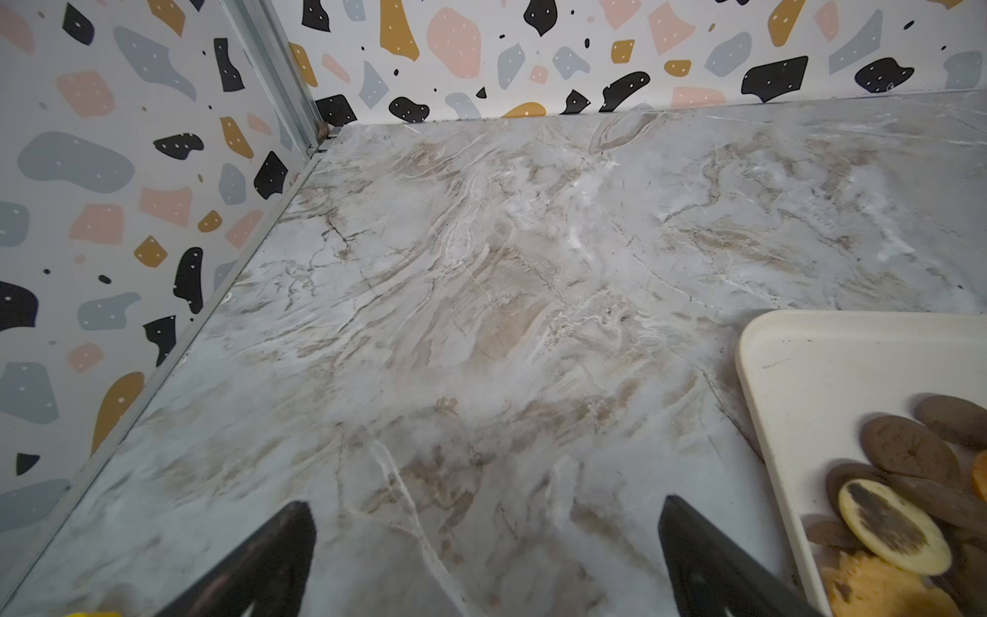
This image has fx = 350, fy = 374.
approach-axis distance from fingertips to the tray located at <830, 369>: 3.3 in.
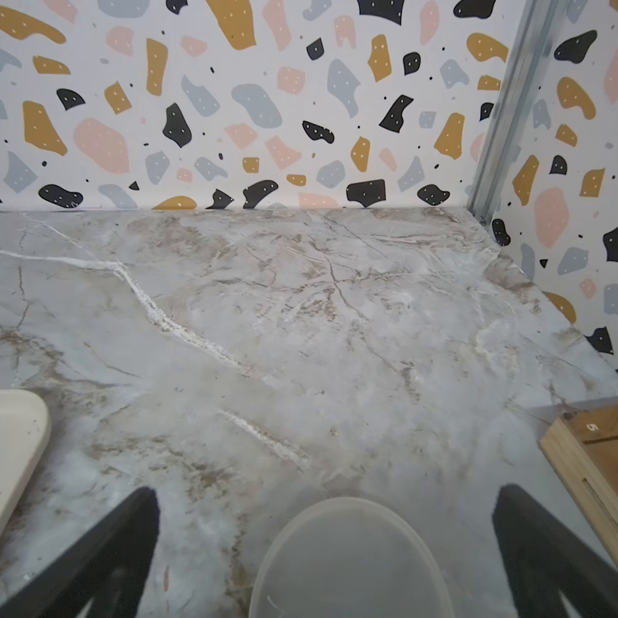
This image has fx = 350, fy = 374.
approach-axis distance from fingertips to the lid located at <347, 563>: 1.3 in.
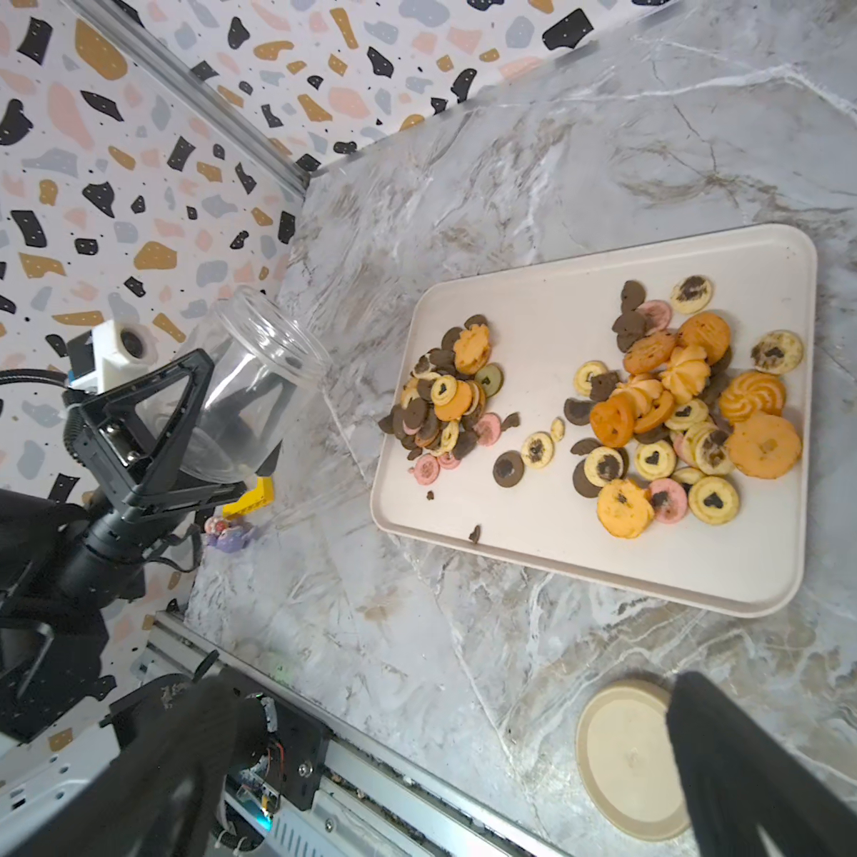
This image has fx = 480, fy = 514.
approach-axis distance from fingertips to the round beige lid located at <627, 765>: 4.9 in.
